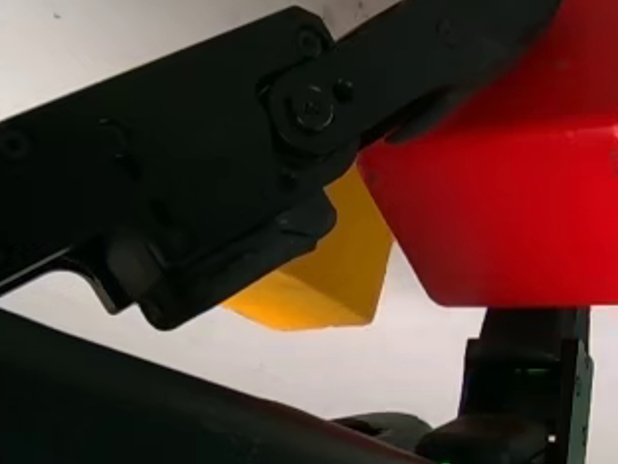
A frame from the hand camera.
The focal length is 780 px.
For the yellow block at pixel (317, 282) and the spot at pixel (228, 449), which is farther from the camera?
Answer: yellow block at pixel (317, 282)
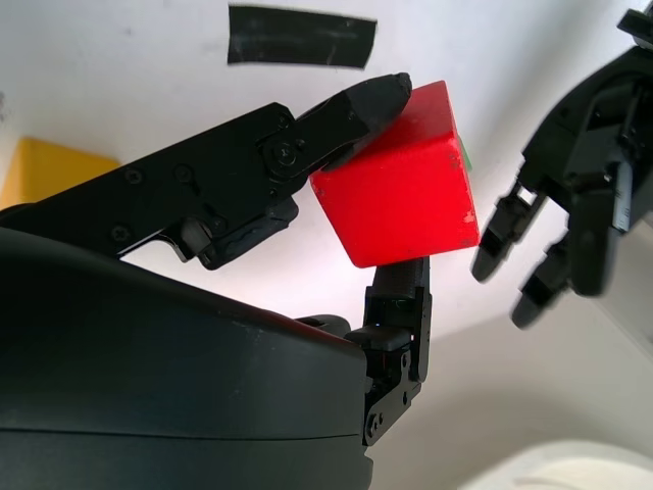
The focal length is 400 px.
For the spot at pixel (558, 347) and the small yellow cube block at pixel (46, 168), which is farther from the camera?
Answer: spot at pixel (558, 347)
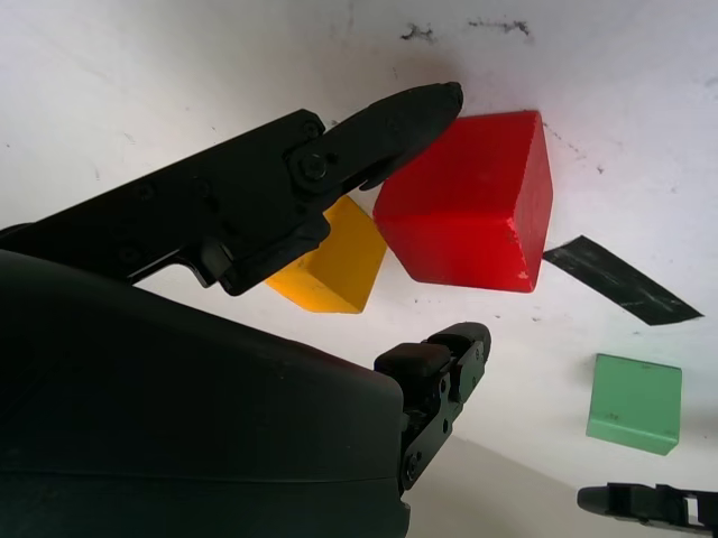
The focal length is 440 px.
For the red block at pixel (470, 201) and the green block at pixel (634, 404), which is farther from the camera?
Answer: green block
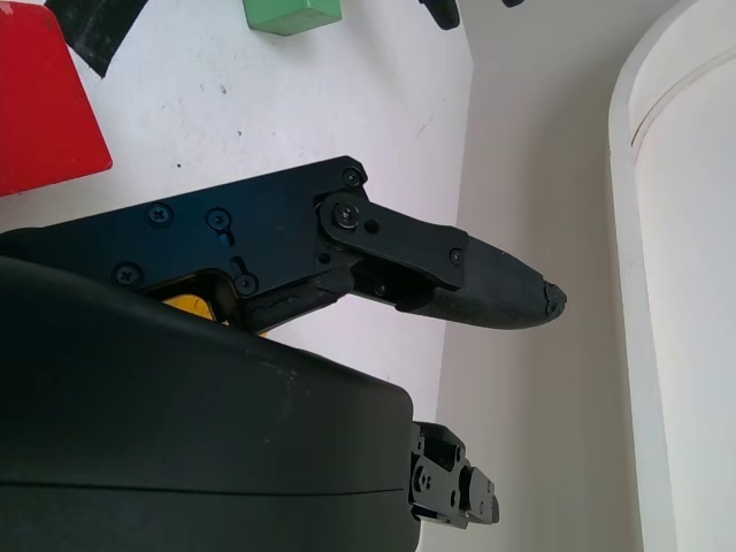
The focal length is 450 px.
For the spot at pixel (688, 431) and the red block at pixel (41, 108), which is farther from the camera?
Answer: spot at pixel (688, 431)
